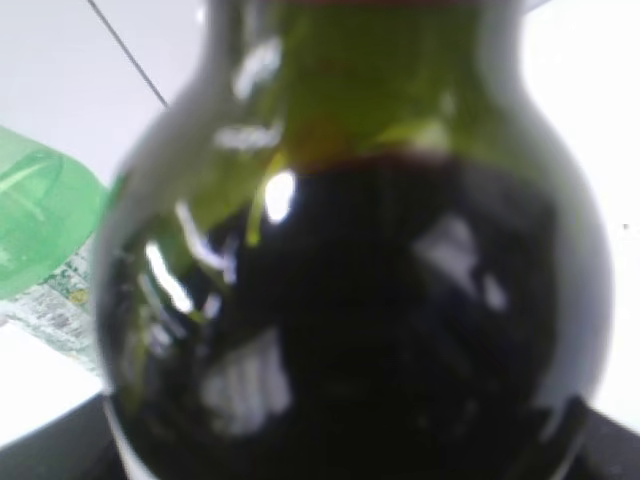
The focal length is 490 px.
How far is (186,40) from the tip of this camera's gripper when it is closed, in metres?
0.350

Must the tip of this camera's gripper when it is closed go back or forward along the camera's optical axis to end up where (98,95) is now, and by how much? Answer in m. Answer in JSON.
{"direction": "forward", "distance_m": 0.280}

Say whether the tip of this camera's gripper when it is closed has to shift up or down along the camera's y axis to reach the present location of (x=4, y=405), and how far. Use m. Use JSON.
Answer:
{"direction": "down", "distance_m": 0.100}

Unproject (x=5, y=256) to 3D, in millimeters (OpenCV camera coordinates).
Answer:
(-100, 10, 157)

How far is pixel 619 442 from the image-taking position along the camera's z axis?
0.068 m

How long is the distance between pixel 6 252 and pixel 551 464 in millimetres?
161

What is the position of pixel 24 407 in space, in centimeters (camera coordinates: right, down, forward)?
(-21.5, 13.1, 35.6)

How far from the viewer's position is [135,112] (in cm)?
41.6

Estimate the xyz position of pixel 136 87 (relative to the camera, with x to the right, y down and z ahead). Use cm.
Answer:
(-15.3, -11.3, 40.5)

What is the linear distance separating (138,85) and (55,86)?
2.39 inches

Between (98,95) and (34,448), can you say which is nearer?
(34,448)

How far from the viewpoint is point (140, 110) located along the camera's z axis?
1.367ft

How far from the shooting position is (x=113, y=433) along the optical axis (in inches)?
2.88

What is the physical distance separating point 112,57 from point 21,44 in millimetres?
62

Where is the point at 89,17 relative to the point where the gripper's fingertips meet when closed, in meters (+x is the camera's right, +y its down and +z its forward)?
(-0.176, -0.188, 0.249)

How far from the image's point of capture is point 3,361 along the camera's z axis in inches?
16.02

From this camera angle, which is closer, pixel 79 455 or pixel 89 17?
pixel 79 455

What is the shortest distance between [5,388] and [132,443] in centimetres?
38.3

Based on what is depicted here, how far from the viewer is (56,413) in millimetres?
338

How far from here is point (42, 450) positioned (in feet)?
0.224

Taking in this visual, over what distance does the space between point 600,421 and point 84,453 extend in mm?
75

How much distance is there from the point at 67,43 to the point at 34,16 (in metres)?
0.027

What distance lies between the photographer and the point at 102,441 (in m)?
0.070

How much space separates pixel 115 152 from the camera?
429 millimetres

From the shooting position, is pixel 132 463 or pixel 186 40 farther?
pixel 186 40
